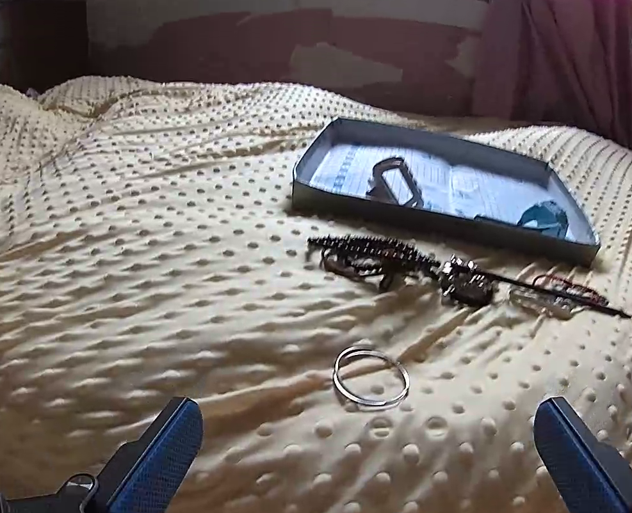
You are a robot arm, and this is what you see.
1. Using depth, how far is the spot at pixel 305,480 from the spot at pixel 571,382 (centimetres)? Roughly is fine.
18
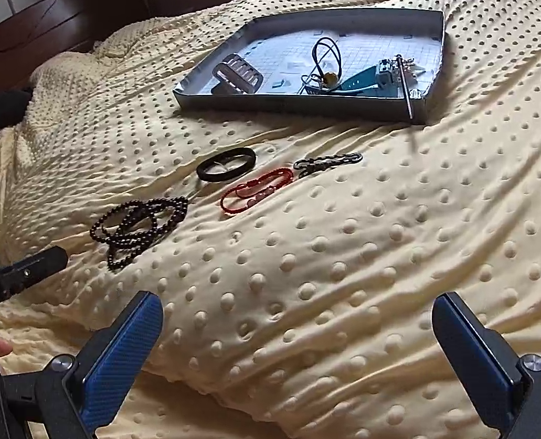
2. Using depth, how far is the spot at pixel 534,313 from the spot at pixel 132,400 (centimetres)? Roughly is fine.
29
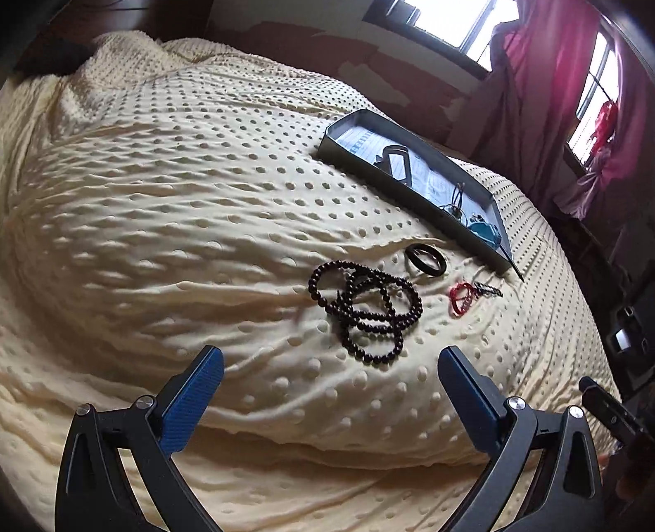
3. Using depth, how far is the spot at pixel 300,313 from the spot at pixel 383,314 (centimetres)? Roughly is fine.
7
